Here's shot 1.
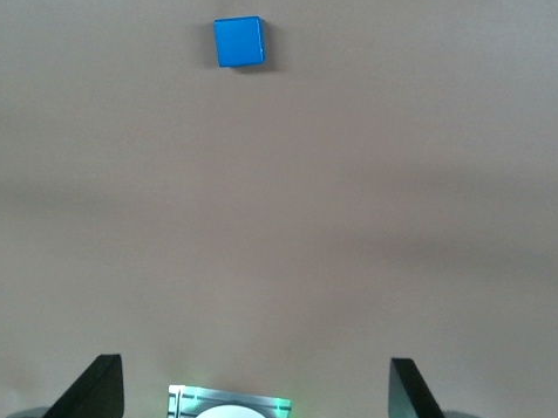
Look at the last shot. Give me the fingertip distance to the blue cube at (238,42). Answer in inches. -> Estimated at 15.7 inches.
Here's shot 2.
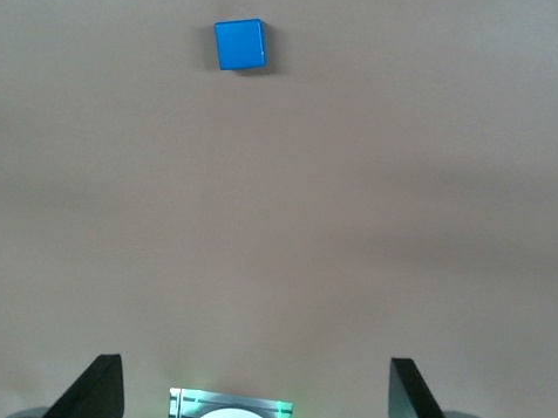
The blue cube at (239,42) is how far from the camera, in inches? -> Maybe 18.9 inches.
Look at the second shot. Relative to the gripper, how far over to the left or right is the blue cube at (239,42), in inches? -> Approximately 1.6 inches to the left.
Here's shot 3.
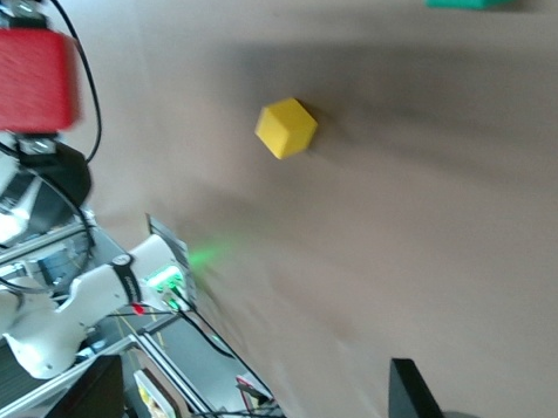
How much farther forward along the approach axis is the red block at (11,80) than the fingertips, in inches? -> About 2.7 inches, forward only.
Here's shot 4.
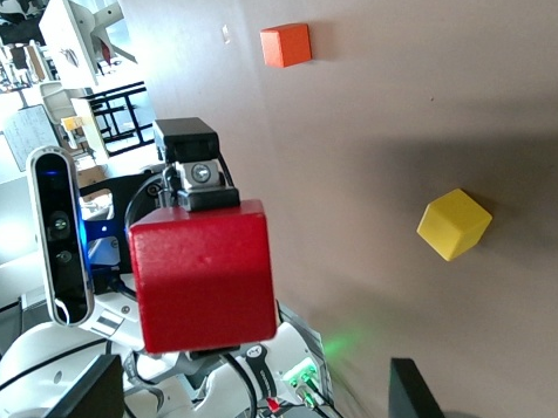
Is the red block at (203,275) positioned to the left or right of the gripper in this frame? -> Should be left.
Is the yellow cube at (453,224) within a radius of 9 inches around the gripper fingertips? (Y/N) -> N
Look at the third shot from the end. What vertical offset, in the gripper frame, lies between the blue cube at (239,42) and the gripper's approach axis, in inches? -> Shift 7.6 inches up to line up.
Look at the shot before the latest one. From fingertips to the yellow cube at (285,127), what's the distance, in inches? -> It's 15.7 inches.
